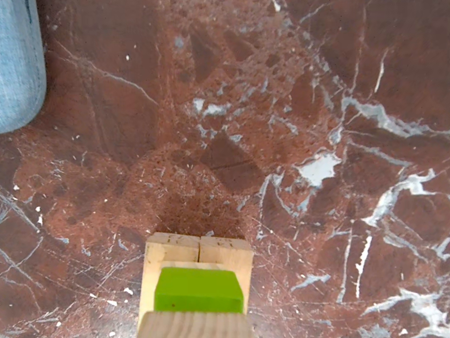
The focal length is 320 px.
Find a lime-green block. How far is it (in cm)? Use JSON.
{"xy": [190, 289], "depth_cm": 11.0}
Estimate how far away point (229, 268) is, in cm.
14.8
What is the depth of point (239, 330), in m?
0.080
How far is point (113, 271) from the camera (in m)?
0.180
